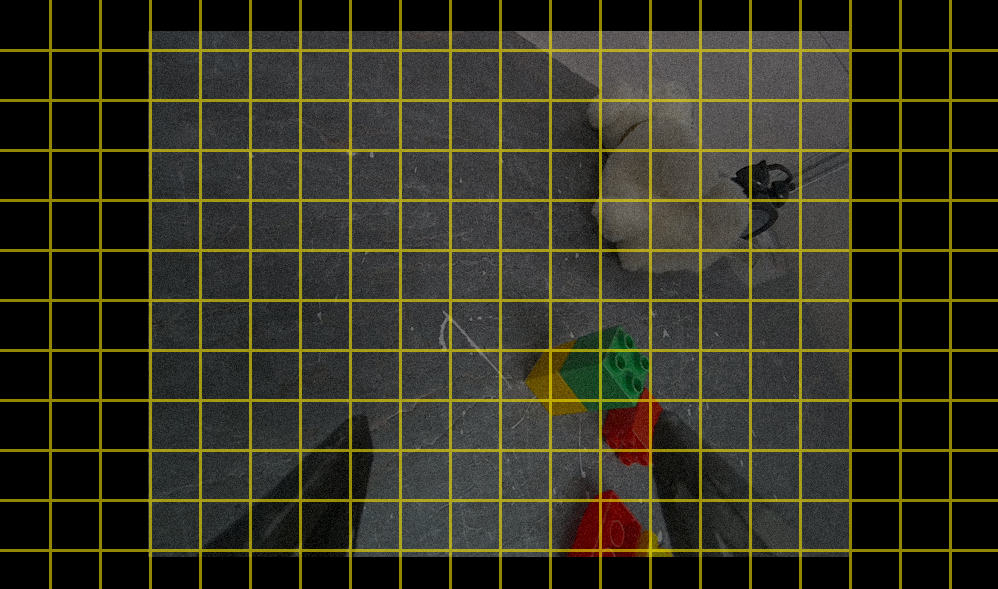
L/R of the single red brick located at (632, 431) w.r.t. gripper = right
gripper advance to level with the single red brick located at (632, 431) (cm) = 10.3
